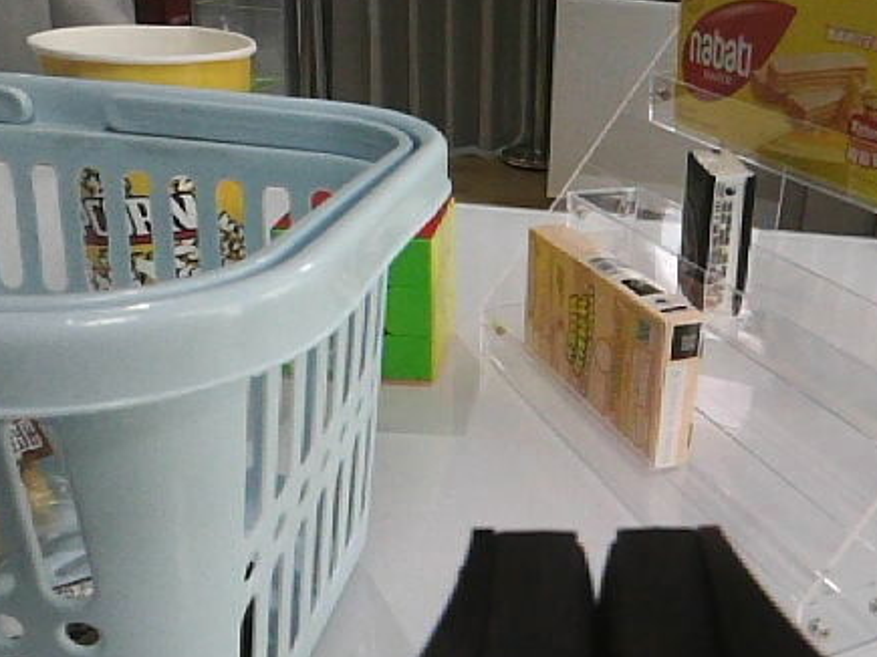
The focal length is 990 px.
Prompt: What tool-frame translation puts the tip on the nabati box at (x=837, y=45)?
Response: 11.5 centimetres to the right, 3.4 centimetres up and 38.6 centimetres forward to reach the nabati box at (x=837, y=45).

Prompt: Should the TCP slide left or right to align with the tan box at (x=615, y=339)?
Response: Confirmed: right.

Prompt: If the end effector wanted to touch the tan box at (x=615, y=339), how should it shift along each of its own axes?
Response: Measured from the fingertips in gripper coordinates, the tan box at (x=615, y=339) lies 1.3 centimetres to the right, 10.9 centimetres down and 37.7 centimetres forward.

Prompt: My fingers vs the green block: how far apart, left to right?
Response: 9.5 centimetres to the left.

